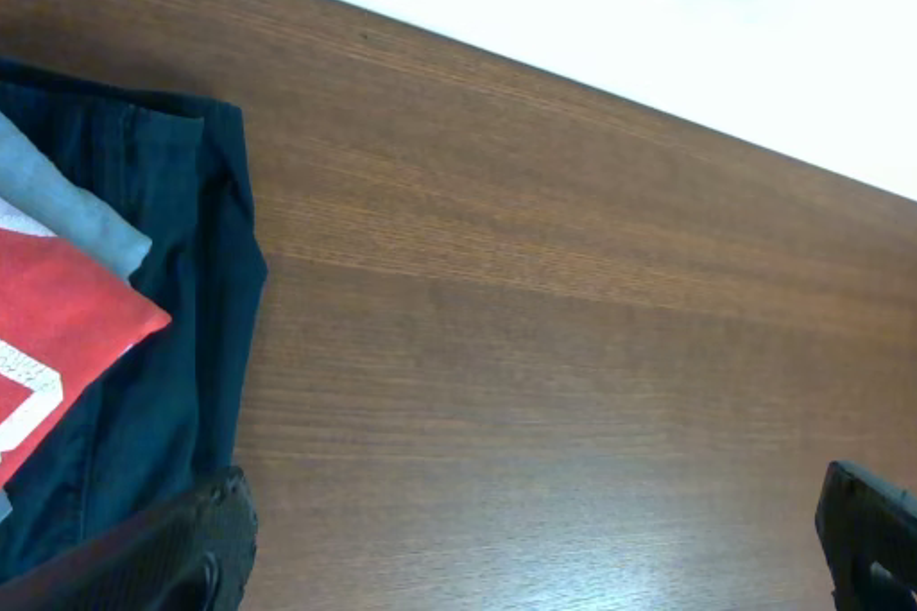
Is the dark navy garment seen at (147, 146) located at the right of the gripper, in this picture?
No
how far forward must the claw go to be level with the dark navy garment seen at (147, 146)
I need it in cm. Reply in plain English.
The forward offset of the dark navy garment seen at (147, 146) from the gripper's fingertips along the gripper's pointing direction is 16.4 cm.
